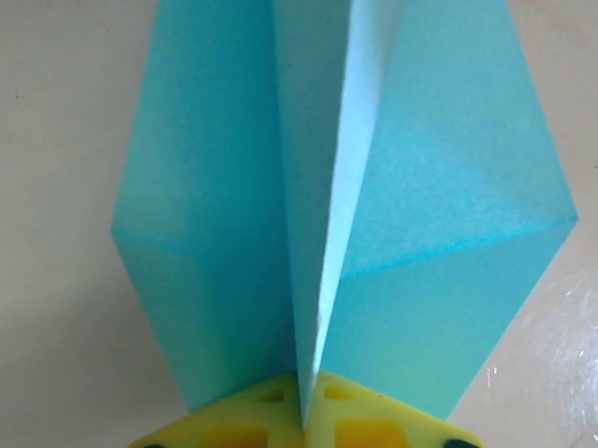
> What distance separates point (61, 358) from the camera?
0.093 m.
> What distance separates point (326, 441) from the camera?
0.064 m.
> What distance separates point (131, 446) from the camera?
0.064 m.
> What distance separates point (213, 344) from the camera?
0.094 m.
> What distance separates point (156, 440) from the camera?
0.065 m.
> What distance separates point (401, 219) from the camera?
0.107 m.
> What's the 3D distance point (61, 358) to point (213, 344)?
0.032 m.
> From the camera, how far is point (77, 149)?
0.085 m.
